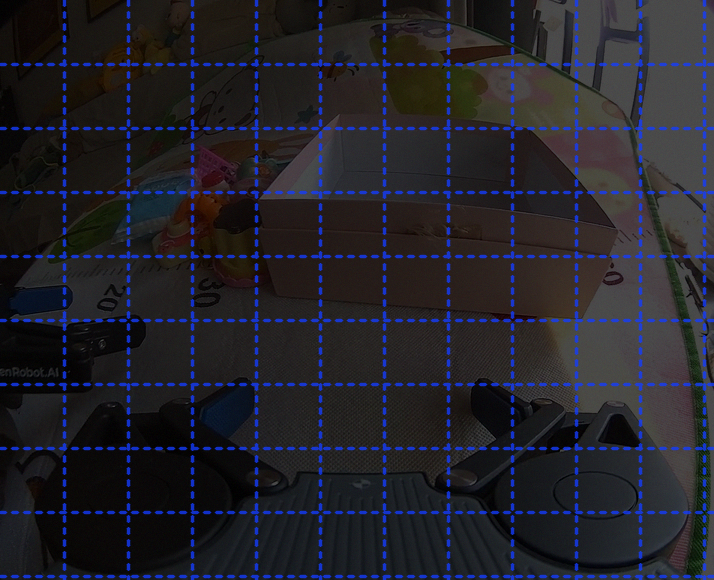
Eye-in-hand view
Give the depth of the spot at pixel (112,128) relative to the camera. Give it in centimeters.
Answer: The camera's distance to the spot at pixel (112,128) comes out to 109.6cm.
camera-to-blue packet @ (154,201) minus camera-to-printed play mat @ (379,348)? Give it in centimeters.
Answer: From the viewpoint, the blue packet @ (154,201) is farther than the printed play mat @ (379,348) by approximately 7.4cm.
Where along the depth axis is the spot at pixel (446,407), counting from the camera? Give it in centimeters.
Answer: The z-distance from the camera to the spot at pixel (446,407) is 14.9cm.
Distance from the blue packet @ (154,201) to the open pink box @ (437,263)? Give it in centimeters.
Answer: In the real scene, the open pink box @ (437,263) and the blue packet @ (154,201) are separated by 25.3cm, point to point.
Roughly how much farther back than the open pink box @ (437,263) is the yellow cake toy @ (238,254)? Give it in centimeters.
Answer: In this image, the yellow cake toy @ (238,254) is behind the open pink box @ (437,263) by roughly 3.2cm.
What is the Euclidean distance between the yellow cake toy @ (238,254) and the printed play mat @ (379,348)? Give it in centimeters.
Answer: Measured point to point, the yellow cake toy @ (238,254) and the printed play mat @ (379,348) are 10.8cm apart.
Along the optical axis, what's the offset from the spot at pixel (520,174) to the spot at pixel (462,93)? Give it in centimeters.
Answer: From the viewpoint, the spot at pixel (462,93) is farther than the spot at pixel (520,174) by approximately 11.4cm.
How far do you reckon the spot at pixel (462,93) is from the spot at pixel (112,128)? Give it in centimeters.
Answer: Taking depth into account, the spot at pixel (462,93) and the spot at pixel (112,128) are 159.4cm apart.
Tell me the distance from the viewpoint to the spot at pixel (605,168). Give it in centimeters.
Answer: The spot at pixel (605,168) lies at roughly 28.4cm from the camera.
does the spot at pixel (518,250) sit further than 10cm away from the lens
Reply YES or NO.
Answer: YES.
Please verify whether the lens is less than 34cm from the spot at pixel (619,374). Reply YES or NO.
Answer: YES.
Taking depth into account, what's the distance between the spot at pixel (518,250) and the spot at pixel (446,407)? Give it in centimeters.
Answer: The actual distance between the spot at pixel (518,250) and the spot at pixel (446,407) is close to 8.7cm.
